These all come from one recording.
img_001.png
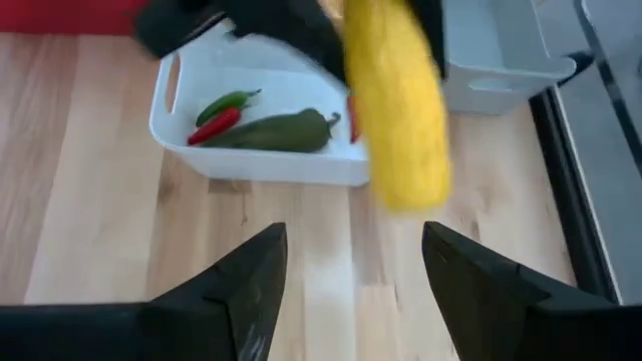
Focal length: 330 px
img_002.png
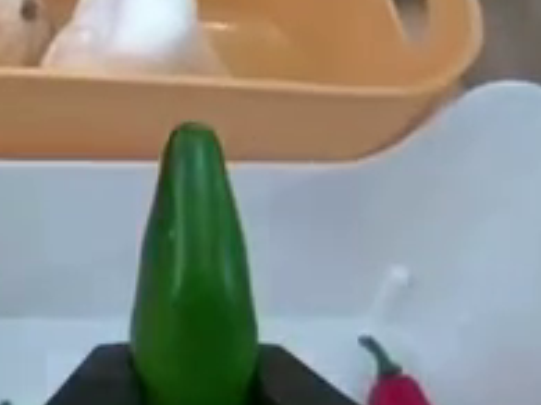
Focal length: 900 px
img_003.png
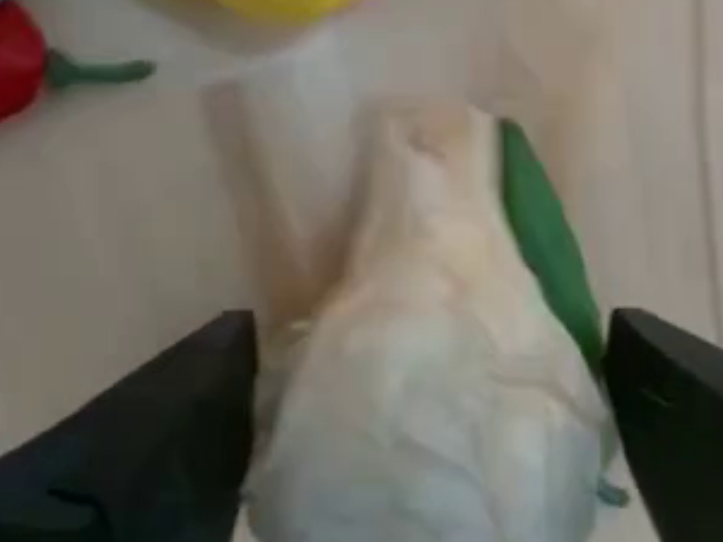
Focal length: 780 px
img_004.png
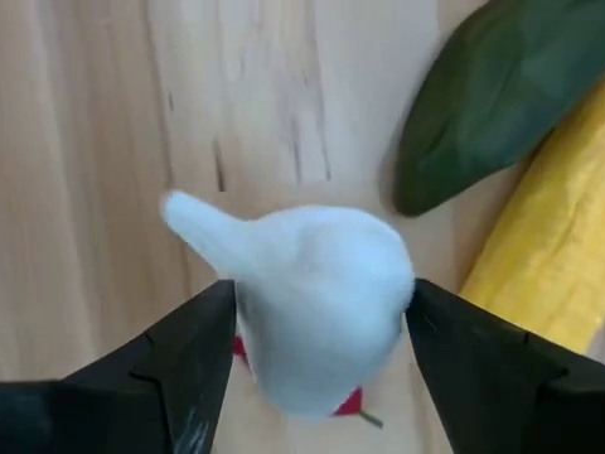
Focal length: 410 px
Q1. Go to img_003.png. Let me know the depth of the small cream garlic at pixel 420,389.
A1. 0.085 m

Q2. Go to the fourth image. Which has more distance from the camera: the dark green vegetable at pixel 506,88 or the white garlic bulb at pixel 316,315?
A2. The dark green vegetable

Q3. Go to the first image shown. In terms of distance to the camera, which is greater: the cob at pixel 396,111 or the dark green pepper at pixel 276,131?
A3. The dark green pepper

